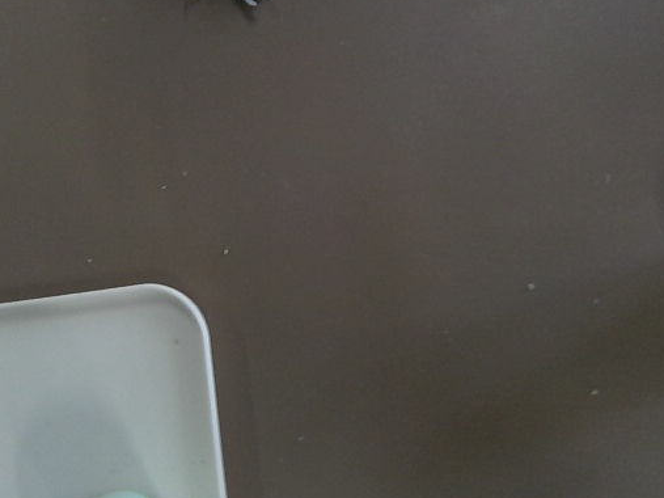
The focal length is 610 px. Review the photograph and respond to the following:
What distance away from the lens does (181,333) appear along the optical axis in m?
0.344

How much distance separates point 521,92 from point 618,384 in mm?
156

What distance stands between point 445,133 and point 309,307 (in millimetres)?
119

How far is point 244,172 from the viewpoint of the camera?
0.339 meters

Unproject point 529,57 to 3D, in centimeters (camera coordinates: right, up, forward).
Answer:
(10.3, 10.0, 31.6)

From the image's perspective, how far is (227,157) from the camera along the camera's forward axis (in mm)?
341

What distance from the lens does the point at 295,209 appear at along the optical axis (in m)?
0.335

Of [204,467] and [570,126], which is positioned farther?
[204,467]

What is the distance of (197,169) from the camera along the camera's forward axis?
34.3cm

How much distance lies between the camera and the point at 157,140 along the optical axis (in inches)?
13.65

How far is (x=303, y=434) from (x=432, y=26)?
23.2 centimetres

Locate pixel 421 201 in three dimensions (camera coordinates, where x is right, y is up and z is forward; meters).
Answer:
(0.047, 0.026, 0.325)

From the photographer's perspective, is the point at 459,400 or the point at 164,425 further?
the point at 164,425

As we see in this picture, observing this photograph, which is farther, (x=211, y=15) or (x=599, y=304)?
(x=211, y=15)

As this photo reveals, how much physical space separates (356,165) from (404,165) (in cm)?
2.5

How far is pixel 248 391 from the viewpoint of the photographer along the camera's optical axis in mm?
341

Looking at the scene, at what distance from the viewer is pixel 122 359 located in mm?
350

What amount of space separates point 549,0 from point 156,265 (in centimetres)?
25.8

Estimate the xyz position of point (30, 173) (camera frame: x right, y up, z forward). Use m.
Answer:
(-0.183, 0.046, 0.359)

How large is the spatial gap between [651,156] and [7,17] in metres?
0.377

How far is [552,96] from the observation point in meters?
0.315
